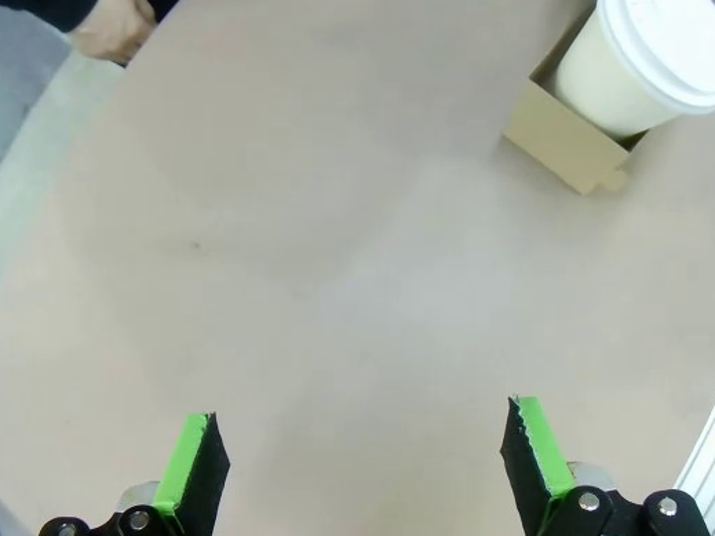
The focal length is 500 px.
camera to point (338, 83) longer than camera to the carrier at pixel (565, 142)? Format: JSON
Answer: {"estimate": true}
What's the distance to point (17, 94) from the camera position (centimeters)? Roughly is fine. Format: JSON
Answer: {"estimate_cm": 147}
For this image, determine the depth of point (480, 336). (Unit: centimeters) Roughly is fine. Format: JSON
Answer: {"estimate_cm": 36}
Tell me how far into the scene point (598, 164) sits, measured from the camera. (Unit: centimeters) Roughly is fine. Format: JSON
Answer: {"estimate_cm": 32}
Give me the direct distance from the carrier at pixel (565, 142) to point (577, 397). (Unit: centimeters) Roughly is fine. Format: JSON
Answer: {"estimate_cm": 19}
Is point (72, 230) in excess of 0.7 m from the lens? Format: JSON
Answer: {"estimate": false}
